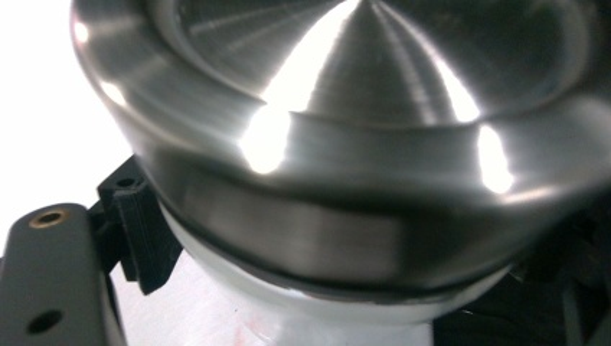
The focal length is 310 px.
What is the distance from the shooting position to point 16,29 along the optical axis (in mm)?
317

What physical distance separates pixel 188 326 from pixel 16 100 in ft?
0.81

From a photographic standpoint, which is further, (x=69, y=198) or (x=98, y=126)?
(x=98, y=126)

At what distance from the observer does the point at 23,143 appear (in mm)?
238

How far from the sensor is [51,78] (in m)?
0.28

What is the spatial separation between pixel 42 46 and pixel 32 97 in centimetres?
7.5

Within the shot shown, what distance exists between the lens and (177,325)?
0.575ft

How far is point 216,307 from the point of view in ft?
0.60

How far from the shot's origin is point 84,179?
22.4 cm

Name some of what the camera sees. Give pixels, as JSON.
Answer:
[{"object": "lid", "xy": [375, 92]}]

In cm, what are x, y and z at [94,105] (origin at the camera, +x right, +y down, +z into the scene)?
(-17.9, -5.7, 26.3)

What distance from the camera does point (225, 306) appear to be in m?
0.18

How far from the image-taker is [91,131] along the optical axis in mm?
248

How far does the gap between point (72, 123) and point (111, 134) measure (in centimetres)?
3.7

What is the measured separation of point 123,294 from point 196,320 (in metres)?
0.05

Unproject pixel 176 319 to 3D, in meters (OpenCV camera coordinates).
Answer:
(-0.073, 0.083, 0.177)
